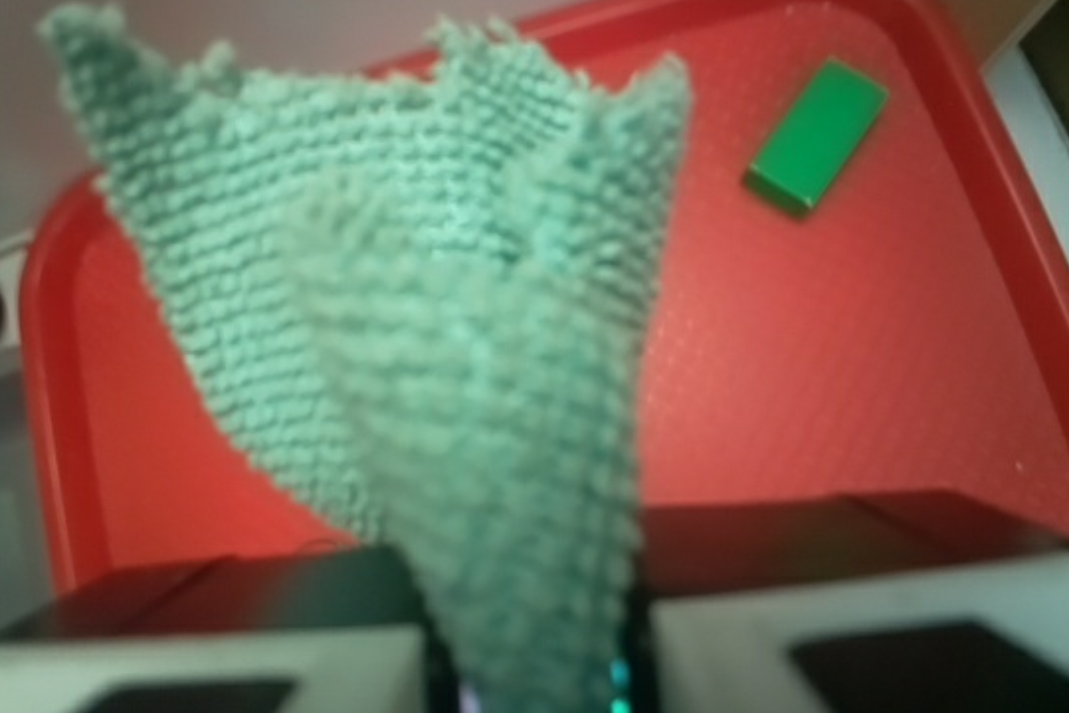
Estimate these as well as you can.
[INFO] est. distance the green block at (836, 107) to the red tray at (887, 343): 9.7 cm
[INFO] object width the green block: 3.0 cm
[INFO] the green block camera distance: 25.7 cm
